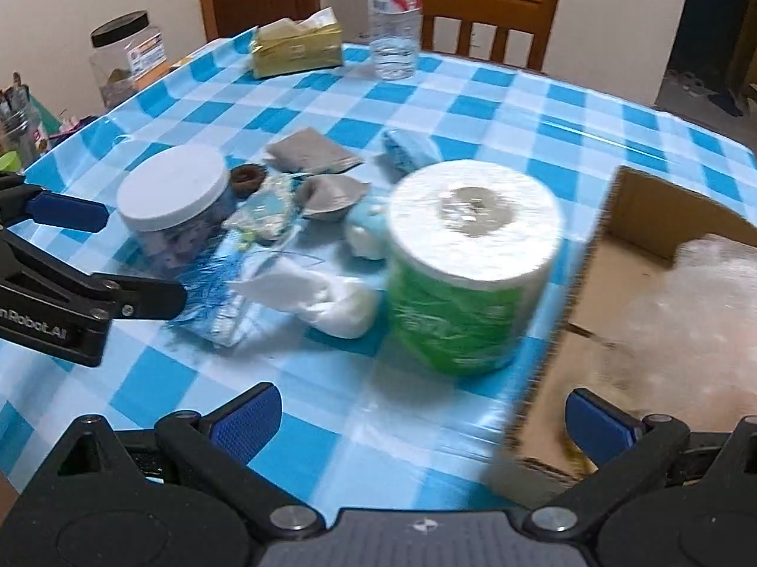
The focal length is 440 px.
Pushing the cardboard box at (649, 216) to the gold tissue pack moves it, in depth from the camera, farther
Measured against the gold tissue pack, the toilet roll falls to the right in the image.
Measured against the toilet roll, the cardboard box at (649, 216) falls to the right in the image.
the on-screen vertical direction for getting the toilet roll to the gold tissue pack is up
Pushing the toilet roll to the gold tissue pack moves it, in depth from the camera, farther
